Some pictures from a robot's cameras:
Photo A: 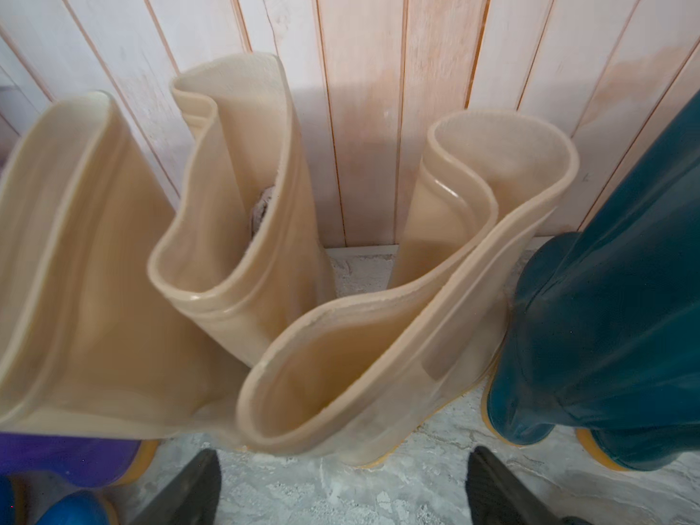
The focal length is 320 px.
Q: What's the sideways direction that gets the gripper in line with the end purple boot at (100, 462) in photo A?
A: Left
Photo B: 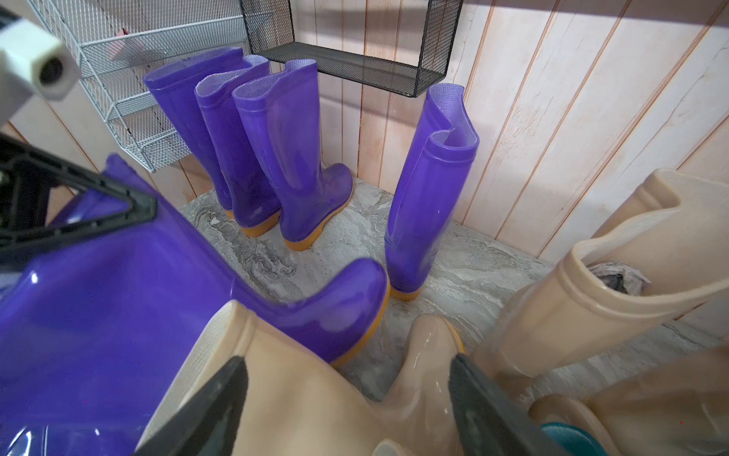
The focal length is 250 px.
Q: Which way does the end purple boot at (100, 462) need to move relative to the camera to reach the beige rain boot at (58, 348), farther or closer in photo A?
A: Closer
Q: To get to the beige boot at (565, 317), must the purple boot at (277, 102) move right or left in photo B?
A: Right
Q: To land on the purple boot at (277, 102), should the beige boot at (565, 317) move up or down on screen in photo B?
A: Up
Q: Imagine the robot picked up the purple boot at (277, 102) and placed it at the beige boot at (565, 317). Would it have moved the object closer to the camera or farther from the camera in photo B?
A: Closer
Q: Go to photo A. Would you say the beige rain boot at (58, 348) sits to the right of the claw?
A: No
